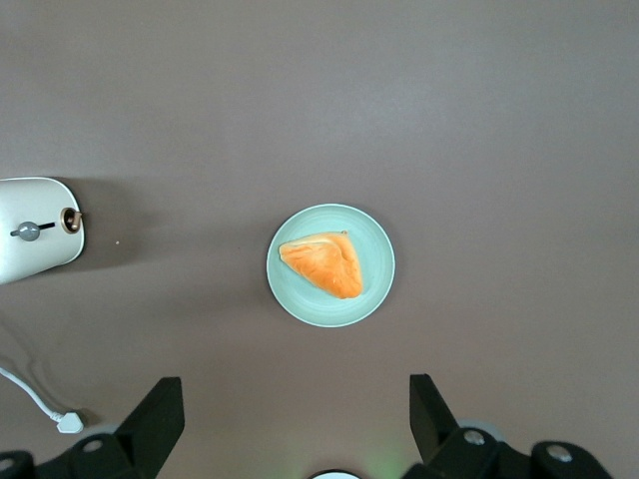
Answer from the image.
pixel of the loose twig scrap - Not visible.
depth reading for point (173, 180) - 60 cm.
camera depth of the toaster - 51 cm.
